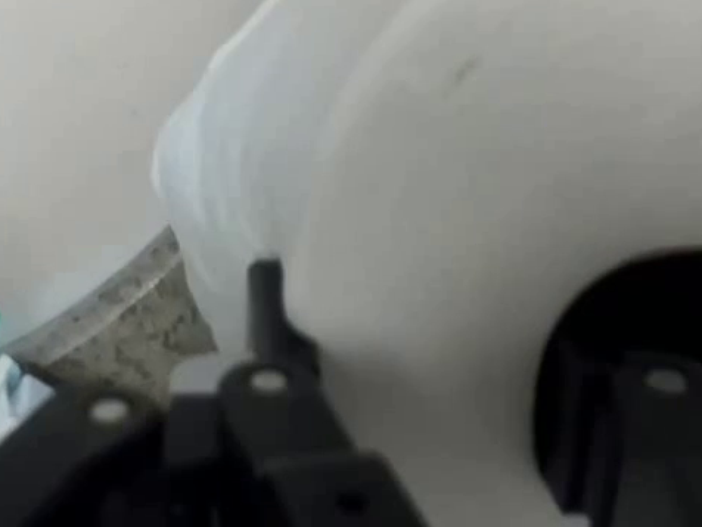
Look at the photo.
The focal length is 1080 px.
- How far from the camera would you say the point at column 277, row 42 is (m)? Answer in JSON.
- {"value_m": 0.198}
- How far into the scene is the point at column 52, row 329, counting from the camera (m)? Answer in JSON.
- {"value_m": 0.255}
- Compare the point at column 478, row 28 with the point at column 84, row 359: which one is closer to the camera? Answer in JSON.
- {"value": "point at column 478, row 28"}
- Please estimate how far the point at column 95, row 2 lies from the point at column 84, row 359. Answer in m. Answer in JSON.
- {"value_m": 0.128}
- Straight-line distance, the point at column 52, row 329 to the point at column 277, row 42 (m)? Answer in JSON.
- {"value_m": 0.099}
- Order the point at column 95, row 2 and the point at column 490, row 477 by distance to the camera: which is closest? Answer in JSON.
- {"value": "point at column 490, row 477"}
